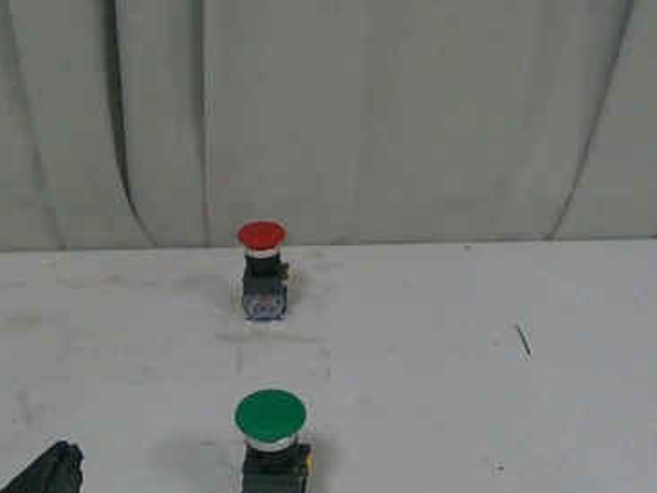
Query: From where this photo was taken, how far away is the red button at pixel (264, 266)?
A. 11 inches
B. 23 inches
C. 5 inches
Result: B. 23 inches
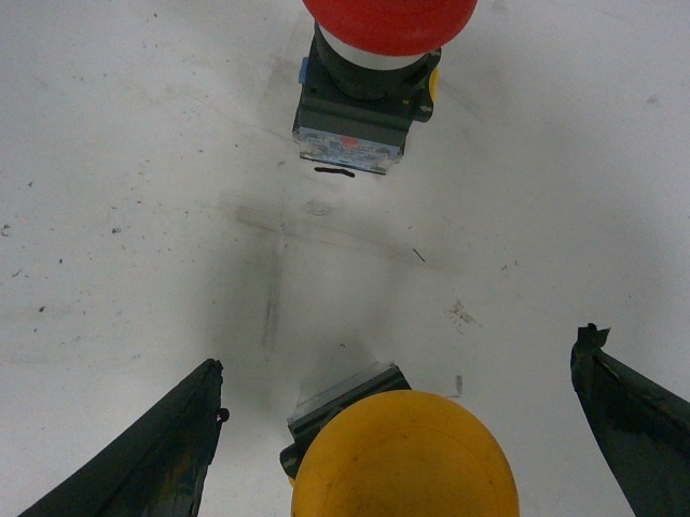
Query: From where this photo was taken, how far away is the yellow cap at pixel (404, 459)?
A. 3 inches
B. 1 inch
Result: A. 3 inches
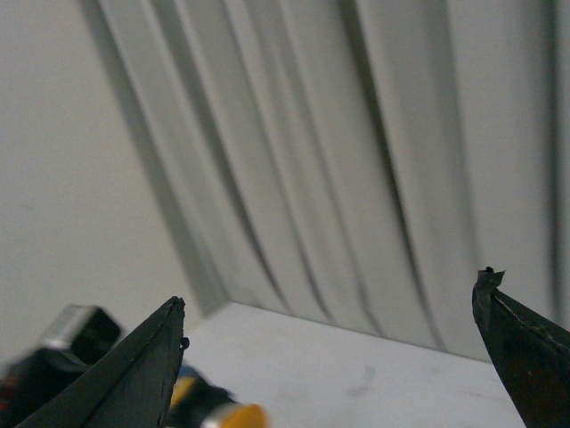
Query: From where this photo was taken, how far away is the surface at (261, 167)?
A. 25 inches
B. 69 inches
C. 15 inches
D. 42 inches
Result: A. 25 inches
